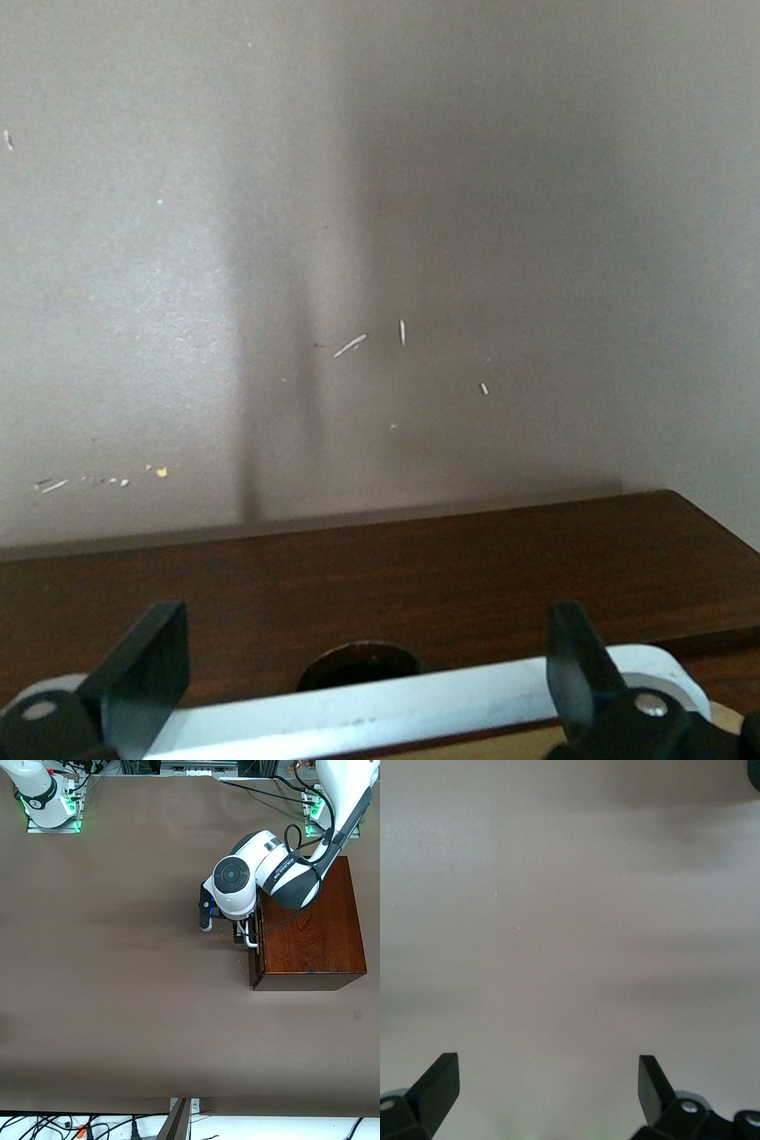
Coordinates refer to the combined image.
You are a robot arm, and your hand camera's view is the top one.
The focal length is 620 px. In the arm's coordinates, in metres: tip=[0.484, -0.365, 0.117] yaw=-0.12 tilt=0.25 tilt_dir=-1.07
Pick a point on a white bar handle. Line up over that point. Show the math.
White bar handle: pixel (418, 704)
Where the gripper would land: (368, 619)
Offset right in the picture ≈ 0.009 m
Offset up in the picture ≈ 0.000 m
Picture right, in the arm's axes = (cos(yaw), sin(yaw)) = (cos(-0.12), sin(-0.12)) = (0.993, -0.120)
Picture up, in the arm's axes = (-sin(yaw), cos(yaw)) = (0.120, 0.993)
Move = offset right * picture right + offset up * picture up = 0.009 * (0.993, -0.120) + 0.000 * (0.120, 0.993) = (0.009, -0.001) m
New position = tip + move = (0.484, -0.365) + (0.009, -0.001) = (0.493, -0.366) m
Length of the move = sqrt(0.009^2 + (-0.001)^2) = 0.009 m
Lined up before moving (within 0.02 m)? 0.009 < 0.02, so yes
